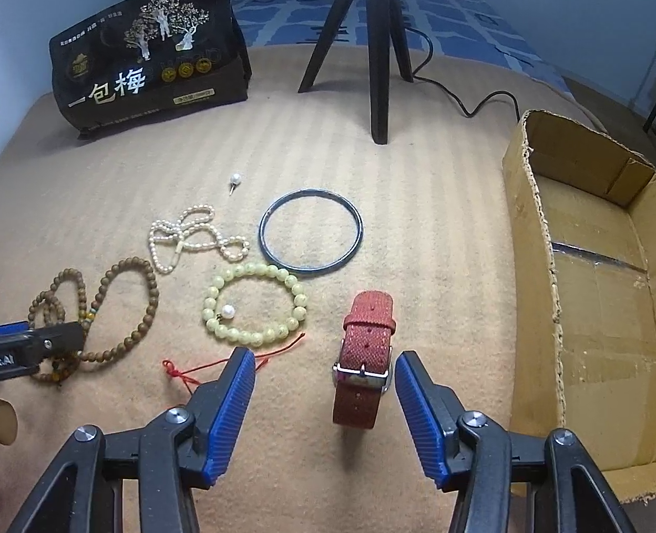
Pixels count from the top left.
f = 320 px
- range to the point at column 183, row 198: 24 cm
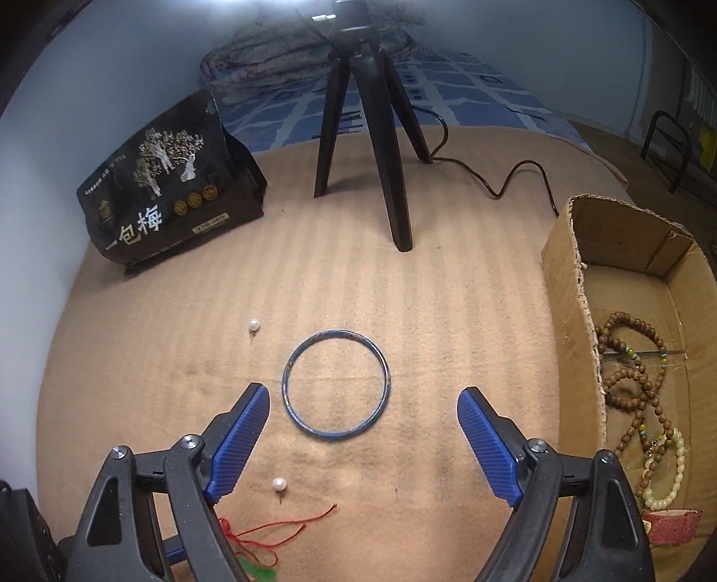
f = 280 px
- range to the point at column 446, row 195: 24 cm
